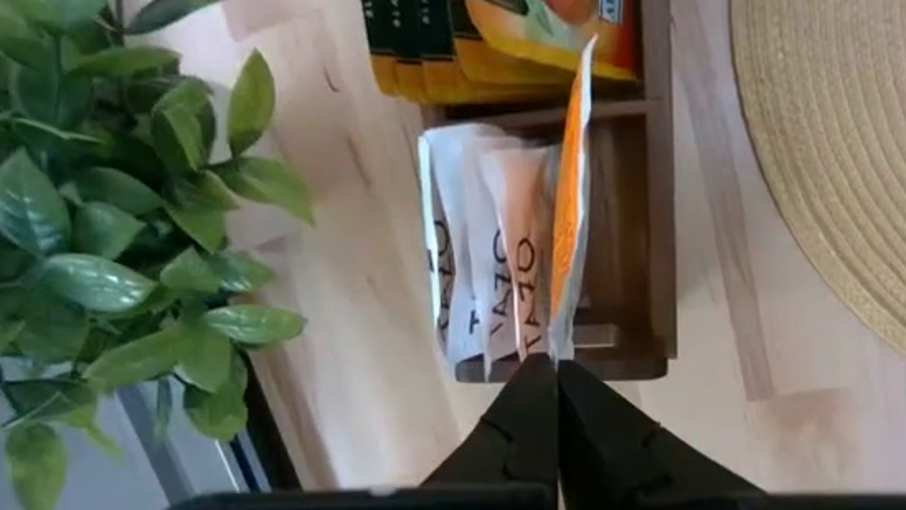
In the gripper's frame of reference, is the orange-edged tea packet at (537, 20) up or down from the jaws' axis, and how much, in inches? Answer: up: 2.9 in
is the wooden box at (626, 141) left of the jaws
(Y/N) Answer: N
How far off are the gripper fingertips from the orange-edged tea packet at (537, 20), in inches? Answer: 3.8 in
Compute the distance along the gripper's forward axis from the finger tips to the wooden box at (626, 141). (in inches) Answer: 4.5 in
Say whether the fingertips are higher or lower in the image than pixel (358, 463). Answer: higher
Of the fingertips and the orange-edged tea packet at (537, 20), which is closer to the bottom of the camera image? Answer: the fingertips
